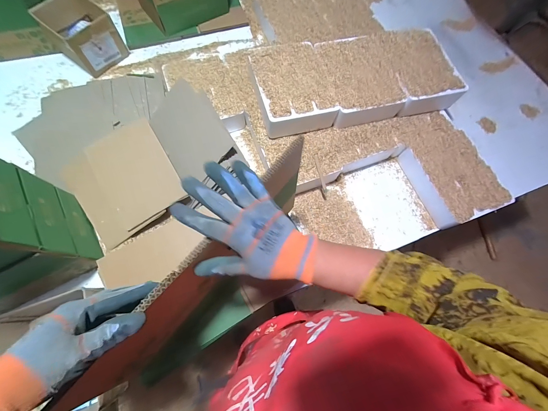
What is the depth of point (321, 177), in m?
0.610
